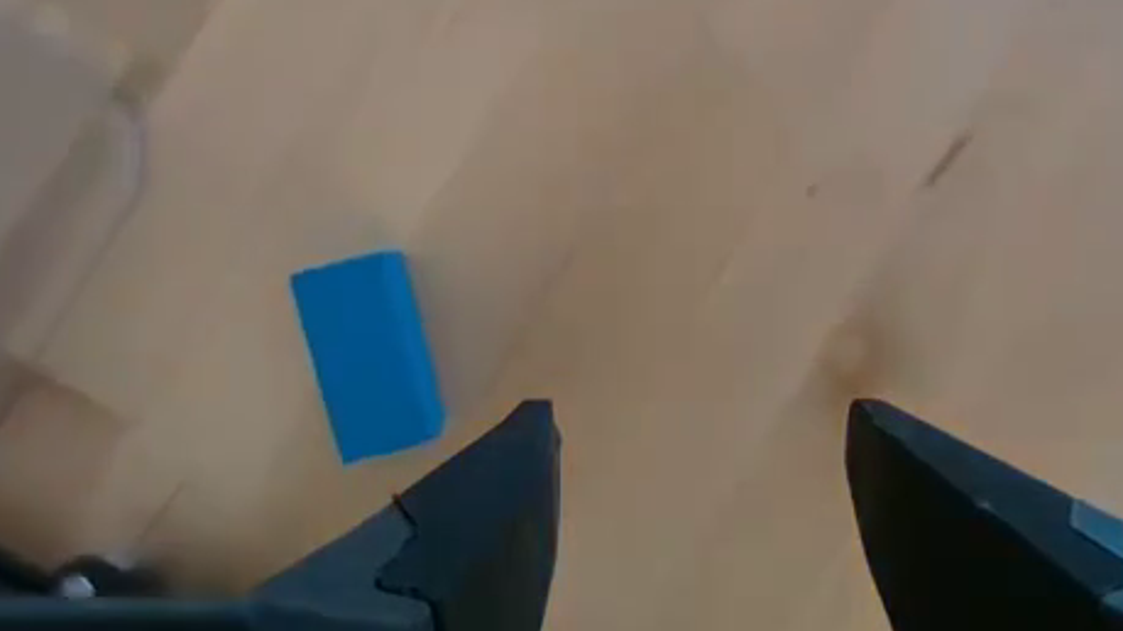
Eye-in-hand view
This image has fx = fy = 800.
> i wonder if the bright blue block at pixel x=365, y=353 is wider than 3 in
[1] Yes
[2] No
2
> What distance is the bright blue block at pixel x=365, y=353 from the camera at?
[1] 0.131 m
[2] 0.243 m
2
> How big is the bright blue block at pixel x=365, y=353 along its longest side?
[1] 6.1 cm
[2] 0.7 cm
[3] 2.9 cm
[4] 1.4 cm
1
